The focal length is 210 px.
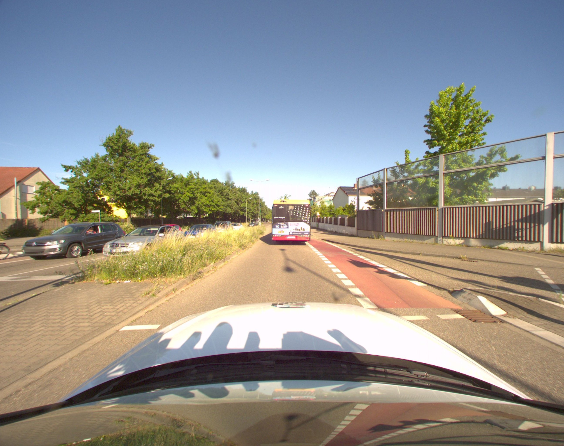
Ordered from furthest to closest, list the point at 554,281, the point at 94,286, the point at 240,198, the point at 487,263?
the point at 240,198
the point at 487,263
the point at 554,281
the point at 94,286

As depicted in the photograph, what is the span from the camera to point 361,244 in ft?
46.7

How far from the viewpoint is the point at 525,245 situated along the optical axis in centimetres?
1011

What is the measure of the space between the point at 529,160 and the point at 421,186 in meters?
5.58

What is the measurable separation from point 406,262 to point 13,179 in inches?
2211

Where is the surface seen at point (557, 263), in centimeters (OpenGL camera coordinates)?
(992, -149, -772)

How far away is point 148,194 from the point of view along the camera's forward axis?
87.3ft

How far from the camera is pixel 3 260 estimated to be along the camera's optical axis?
31.7 feet

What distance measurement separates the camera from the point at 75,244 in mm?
10021

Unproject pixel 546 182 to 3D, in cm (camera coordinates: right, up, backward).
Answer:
(1181, 175, -958)

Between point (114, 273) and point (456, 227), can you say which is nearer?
point (114, 273)

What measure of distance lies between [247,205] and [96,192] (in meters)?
45.2

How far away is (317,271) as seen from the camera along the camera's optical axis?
6.79m

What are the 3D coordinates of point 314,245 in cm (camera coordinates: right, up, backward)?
(191, -159, -1417)

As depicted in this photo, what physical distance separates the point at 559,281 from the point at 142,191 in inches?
1304

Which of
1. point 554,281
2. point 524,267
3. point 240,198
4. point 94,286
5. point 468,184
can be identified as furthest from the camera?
point 240,198

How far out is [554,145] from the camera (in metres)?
9.48

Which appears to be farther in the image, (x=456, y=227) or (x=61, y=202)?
(x=61, y=202)

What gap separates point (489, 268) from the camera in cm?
712

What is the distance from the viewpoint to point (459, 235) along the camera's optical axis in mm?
12040

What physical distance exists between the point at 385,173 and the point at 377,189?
1510mm

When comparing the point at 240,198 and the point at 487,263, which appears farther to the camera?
the point at 240,198

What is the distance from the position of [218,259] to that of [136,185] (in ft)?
81.0
